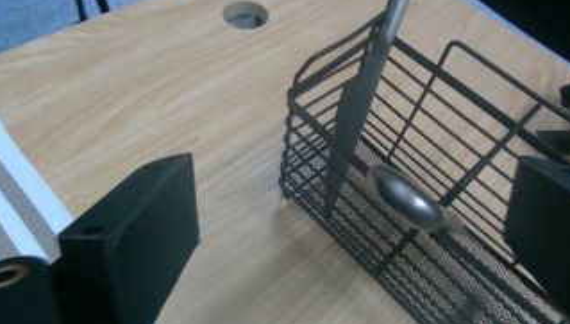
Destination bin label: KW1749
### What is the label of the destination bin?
KW1749

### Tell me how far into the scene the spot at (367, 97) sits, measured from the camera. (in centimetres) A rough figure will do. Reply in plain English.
24 centimetres.

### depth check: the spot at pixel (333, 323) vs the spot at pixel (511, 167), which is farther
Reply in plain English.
I think the spot at pixel (511, 167).

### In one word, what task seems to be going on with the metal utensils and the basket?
Sorting

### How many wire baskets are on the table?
There is one wire basket.

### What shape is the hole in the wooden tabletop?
Round

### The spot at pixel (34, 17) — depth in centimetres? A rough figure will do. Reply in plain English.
Maybe 134 centimetres.

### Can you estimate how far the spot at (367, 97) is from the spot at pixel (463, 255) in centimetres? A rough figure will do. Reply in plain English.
That's roughly 11 centimetres.

